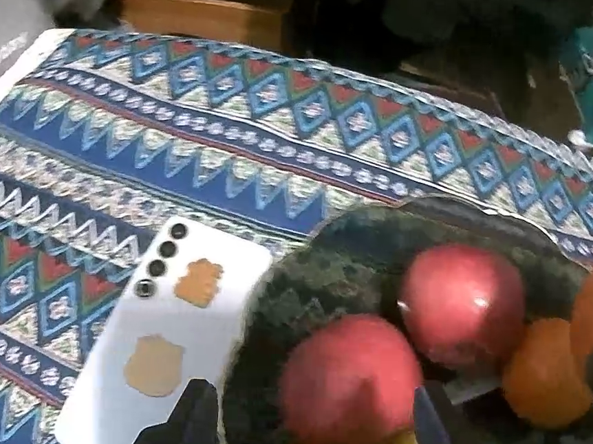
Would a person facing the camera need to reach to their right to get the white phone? yes
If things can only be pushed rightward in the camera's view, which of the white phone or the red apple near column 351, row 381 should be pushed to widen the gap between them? the red apple
